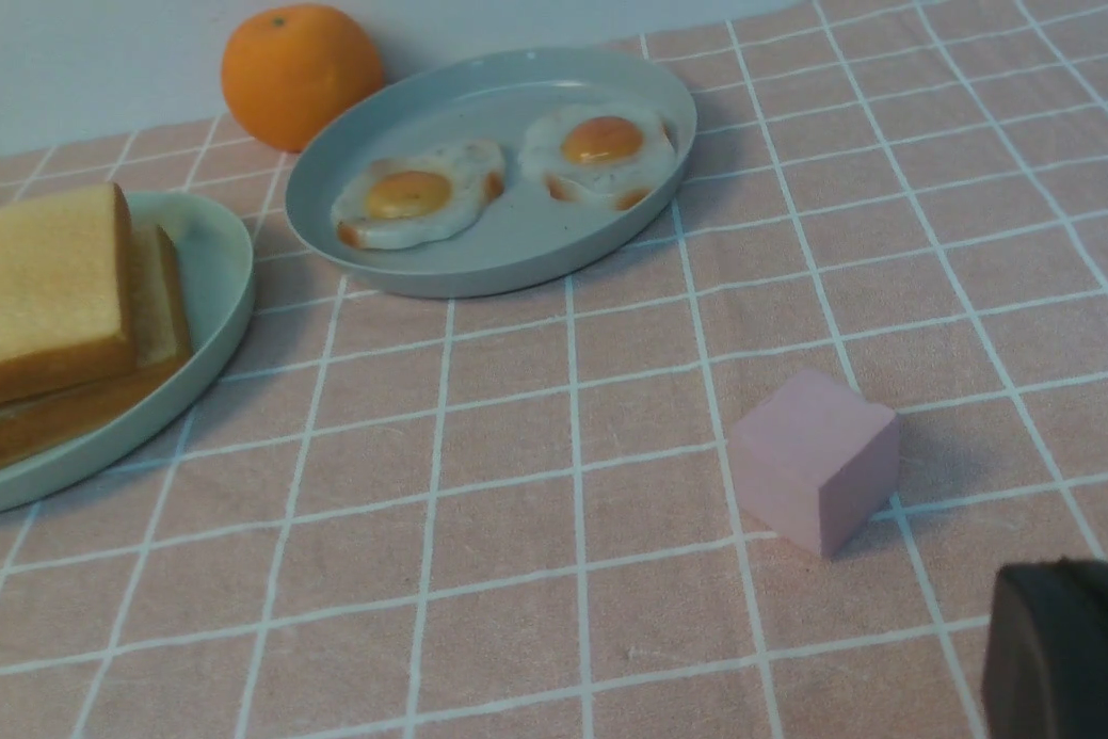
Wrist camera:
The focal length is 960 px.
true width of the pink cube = 48 millimetres
